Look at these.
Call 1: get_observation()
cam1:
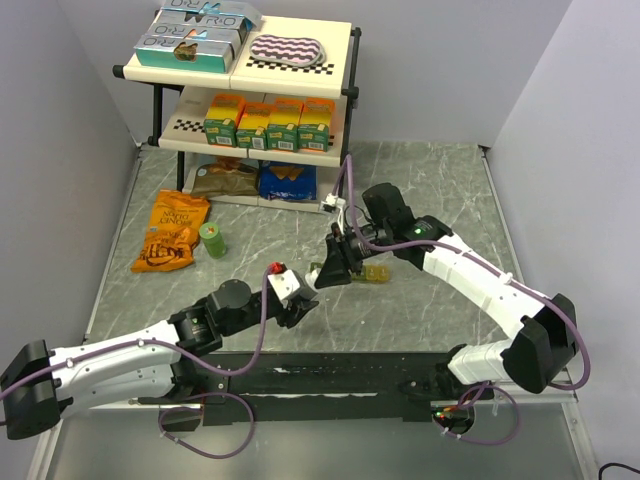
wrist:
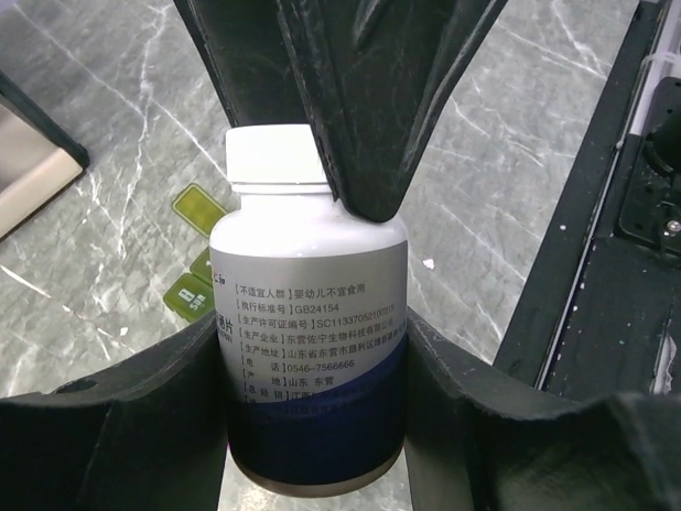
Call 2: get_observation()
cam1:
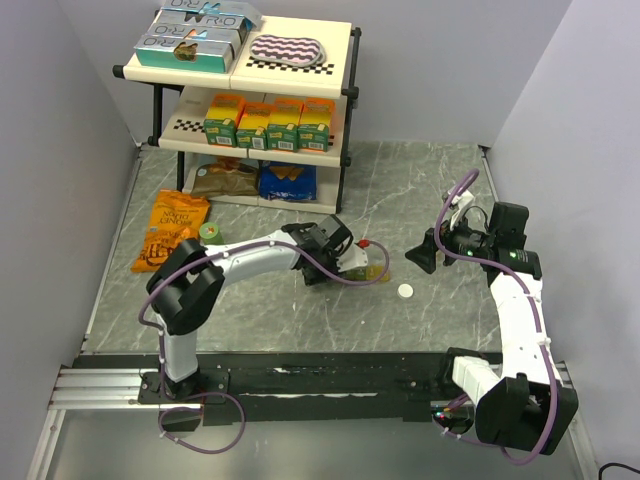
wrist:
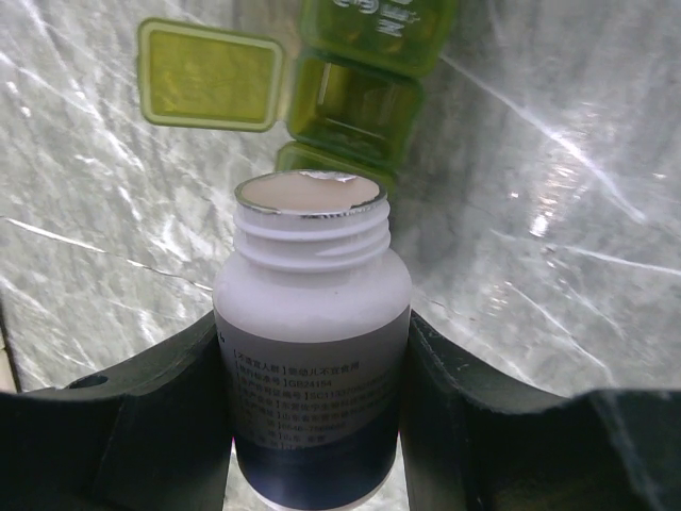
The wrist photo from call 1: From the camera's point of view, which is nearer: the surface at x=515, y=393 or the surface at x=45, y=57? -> Going with the surface at x=515, y=393.
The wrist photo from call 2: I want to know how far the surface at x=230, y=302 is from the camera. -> 9.2 cm.
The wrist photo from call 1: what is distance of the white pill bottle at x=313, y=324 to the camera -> About 9.0 cm.
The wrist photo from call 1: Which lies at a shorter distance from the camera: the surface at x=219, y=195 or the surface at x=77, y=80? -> Should be the surface at x=219, y=195.
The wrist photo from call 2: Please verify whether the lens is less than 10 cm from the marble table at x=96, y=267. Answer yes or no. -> No
